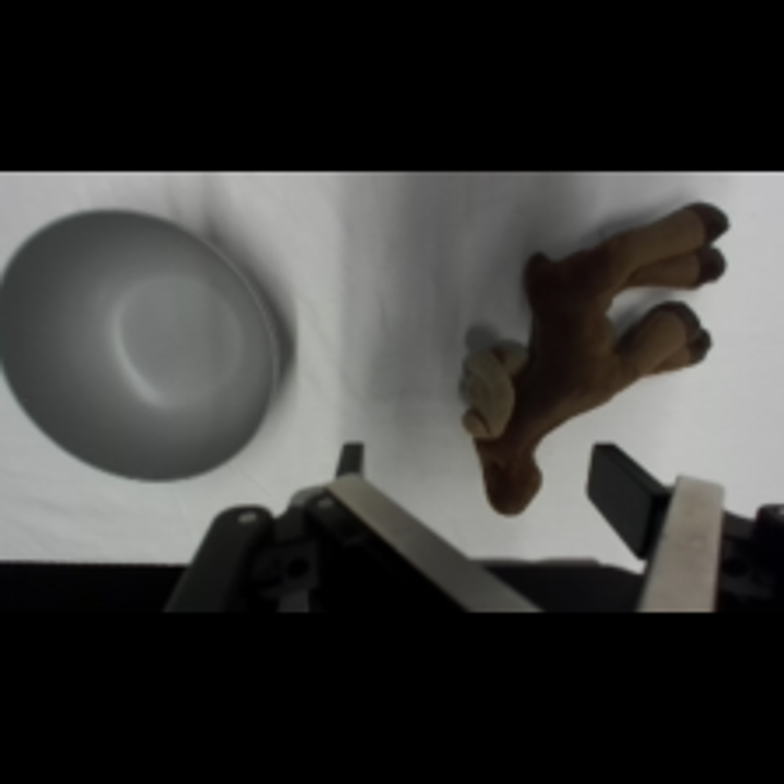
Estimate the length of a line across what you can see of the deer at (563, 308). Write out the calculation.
True size ≈ 10.6 cm
Endpoints: (526, 264), (628, 385)
Size in the image = √((628 - 526)² + (385 - 264)²) = 158 px
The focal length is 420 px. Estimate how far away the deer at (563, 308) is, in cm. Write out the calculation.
Distance = focal length · true size / size in the image = 420 · 10.6 / 158 = 28.2 cm
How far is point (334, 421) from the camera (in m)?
0.342
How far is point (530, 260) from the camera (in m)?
0.295
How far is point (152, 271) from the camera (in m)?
0.298
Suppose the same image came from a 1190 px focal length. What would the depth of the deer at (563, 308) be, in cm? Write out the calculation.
Distance = focal length · true size / size in the image = 1190 · 10.6 / 158 = 79.8 cm
